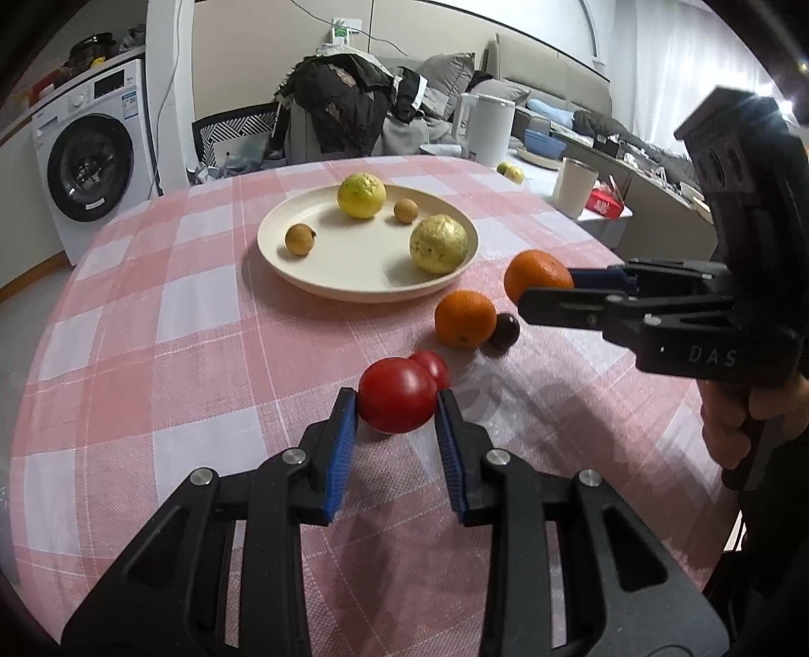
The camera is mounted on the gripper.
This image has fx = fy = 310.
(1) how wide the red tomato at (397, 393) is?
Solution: 0.030 meters.
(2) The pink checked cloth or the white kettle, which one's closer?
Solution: The pink checked cloth.
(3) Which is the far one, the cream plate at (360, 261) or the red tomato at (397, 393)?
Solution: The cream plate.
